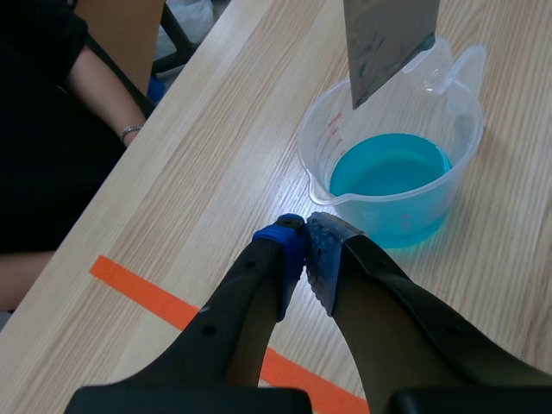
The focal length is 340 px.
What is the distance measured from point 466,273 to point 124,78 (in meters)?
1.163

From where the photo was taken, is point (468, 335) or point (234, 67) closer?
point (468, 335)

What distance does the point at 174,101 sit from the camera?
40.9 centimetres

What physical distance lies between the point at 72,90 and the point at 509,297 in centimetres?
69.6

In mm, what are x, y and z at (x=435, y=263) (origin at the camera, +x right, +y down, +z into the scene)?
(104, 33, 223)

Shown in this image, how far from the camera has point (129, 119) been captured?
1.952ft

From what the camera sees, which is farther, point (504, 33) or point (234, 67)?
point (234, 67)

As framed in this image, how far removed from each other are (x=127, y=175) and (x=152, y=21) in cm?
113.5

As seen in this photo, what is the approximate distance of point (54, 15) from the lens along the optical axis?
57.1 cm

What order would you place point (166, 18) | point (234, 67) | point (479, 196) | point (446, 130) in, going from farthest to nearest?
point (166, 18) > point (234, 67) > point (479, 196) > point (446, 130)

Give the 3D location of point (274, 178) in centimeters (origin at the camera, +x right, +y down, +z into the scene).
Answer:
(-0.3, -3.2, 30.2)

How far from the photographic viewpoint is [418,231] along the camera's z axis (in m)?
0.212

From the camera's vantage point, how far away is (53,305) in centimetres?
32.5

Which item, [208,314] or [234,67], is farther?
[234,67]

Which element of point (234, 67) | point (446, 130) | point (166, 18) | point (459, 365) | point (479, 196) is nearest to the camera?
point (459, 365)

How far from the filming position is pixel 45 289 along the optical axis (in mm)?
339

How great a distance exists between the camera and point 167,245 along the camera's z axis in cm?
30.9

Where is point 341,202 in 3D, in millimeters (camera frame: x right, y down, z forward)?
(34, -6, 180)

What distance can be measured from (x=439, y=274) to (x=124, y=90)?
62.3 centimetres

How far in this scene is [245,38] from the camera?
41.8 centimetres

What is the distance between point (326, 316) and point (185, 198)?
17.7 cm

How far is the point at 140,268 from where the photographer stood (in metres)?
0.308
